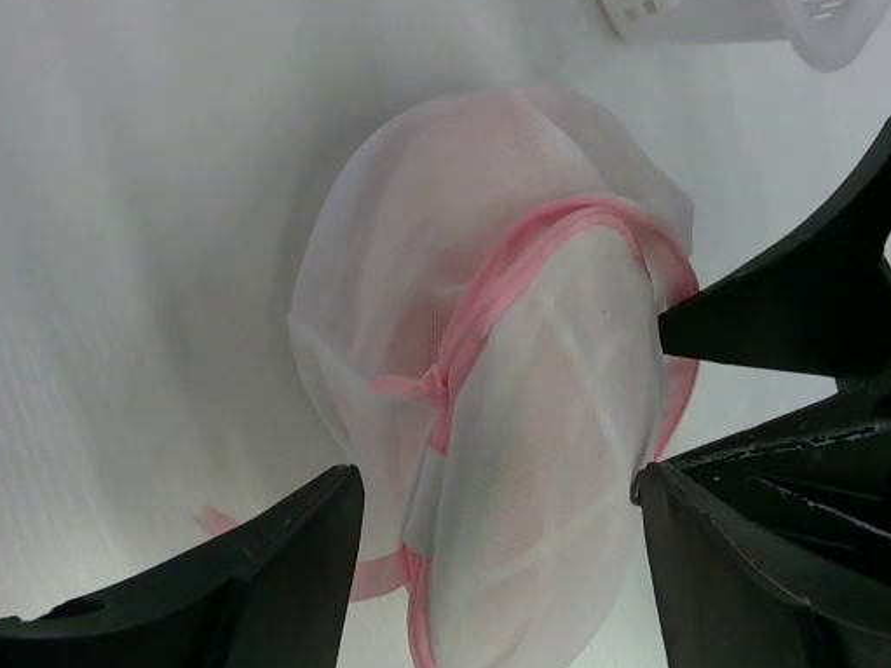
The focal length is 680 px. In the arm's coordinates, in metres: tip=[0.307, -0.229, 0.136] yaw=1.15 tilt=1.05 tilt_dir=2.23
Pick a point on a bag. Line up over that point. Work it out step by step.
Bag: pixel (476, 386)
Spot straight below the gripper: (462, 477)
Error right in the picture ≈ 0.002 m
Error up in the picture ≈ 0.022 m
Picture right, in the arm's axes = (cos(yaw), sin(yaw)) = (cos(1.15), sin(1.15)) = (0.408, 0.913)
Picture up, in the arm's axes = (-sin(yaw), cos(yaw)) = (-0.913, 0.408)
Move = error right × picture right + error up × picture up = 0.002 × (0.408, 0.913) + 0.022 × (-0.913, 0.408) = (-0.019, 0.011) m
Goal = tip + move = (0.307, -0.229) + (-0.019, 0.011) = (0.288, -0.218) m
Distance to move = √((-0.019)² + 0.011²) = 0.022 m
Already lined up (within 0.02 m)? 0.022 ≥ 0.02, so no
